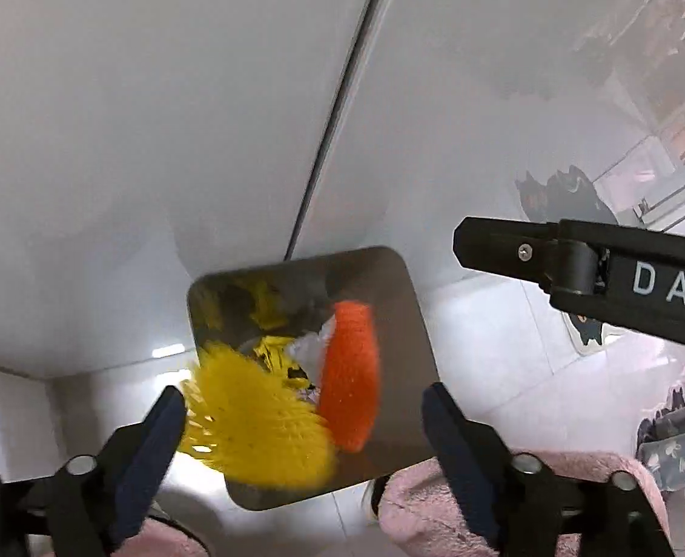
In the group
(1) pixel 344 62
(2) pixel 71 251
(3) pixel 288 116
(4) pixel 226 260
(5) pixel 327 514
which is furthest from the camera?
(5) pixel 327 514

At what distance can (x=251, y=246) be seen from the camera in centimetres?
27.2

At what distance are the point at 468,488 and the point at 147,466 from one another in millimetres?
76

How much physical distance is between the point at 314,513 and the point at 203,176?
23.32 inches

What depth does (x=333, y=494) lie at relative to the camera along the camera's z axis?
57.3cm

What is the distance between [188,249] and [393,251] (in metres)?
0.18

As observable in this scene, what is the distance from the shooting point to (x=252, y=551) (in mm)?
499

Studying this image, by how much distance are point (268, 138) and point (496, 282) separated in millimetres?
748

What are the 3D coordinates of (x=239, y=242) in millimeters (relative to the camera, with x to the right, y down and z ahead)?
(-73, -26, 259)

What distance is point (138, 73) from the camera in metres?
0.10

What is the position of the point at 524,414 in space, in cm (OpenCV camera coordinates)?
(40.0, 28.6, 70.2)

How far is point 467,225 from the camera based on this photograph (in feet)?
0.41

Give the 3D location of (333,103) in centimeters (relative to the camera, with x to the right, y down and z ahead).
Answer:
(-0.3, -8.0, 15.8)

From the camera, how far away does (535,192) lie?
1.118 feet

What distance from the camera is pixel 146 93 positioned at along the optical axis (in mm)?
114

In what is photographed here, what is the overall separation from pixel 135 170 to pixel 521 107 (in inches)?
8.64

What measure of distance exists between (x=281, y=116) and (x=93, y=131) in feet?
0.27

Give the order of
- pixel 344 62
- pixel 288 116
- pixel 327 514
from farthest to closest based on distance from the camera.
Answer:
pixel 327 514 > pixel 288 116 > pixel 344 62

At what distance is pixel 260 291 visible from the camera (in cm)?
34.7

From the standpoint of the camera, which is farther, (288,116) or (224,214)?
(224,214)

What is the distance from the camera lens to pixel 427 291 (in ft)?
2.38

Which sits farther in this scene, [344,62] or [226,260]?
[226,260]

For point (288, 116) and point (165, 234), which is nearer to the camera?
point (288, 116)
